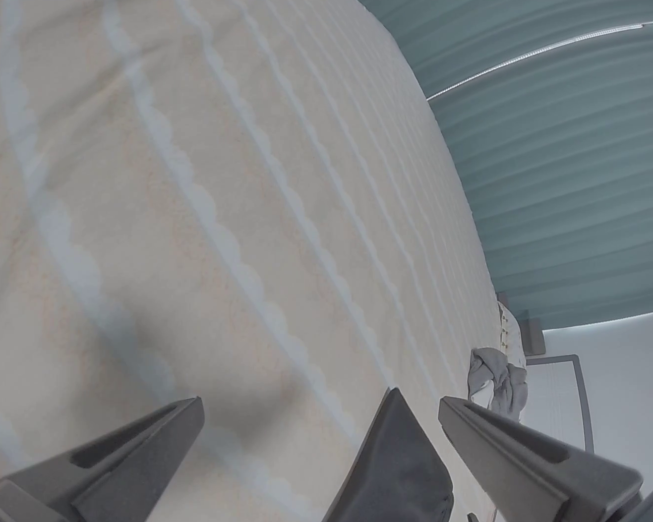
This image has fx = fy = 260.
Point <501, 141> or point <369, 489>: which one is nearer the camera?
point <369, 489>
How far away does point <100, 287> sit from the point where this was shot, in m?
0.091
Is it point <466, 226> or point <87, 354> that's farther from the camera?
point <466, 226>
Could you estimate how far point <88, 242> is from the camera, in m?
0.090
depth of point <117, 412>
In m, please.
0.081
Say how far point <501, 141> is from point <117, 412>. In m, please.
1.696
